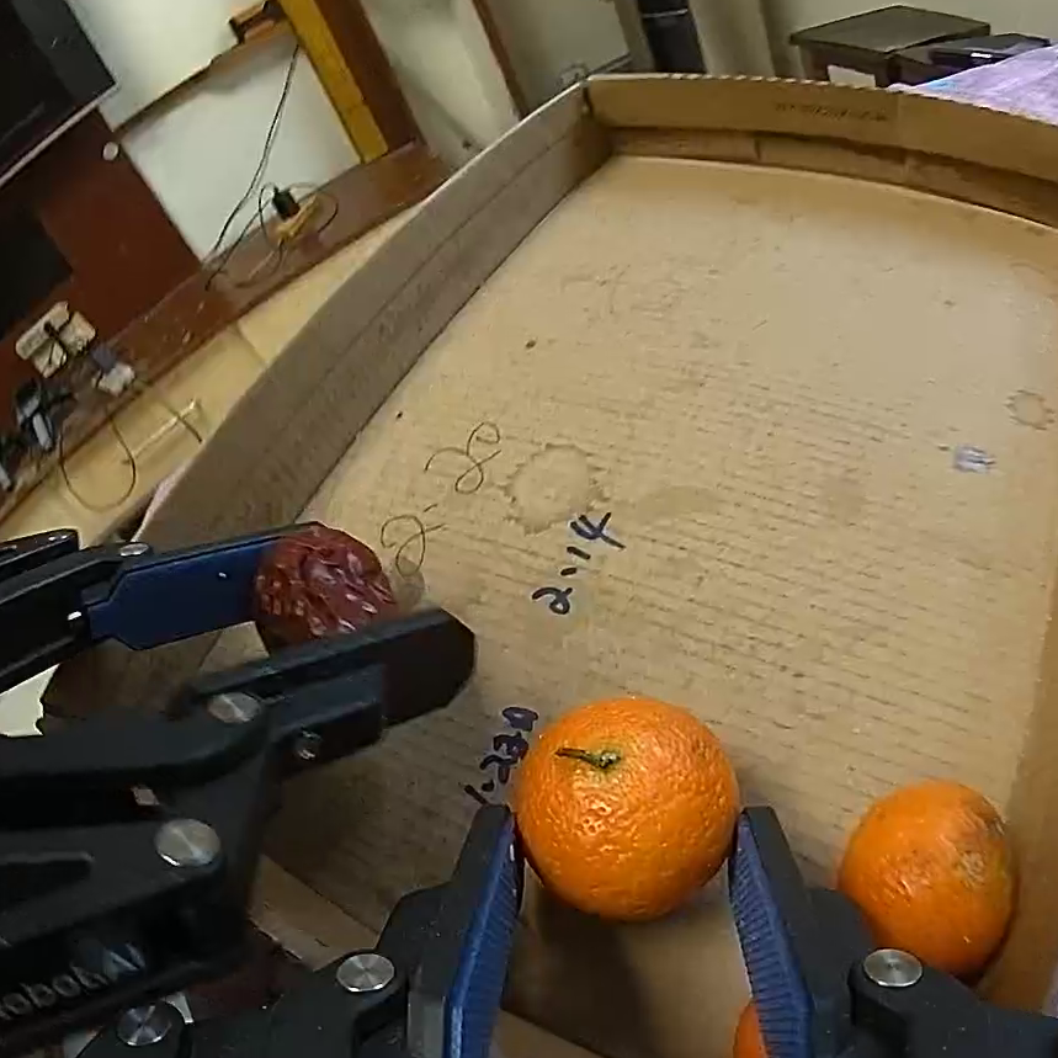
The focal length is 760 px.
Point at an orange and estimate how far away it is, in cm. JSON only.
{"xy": [622, 798], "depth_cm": 10.8}
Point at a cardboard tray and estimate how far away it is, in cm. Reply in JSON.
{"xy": [820, 338], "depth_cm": 19.8}
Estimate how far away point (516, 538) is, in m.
0.180
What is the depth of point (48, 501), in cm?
134.8
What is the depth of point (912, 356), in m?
0.189
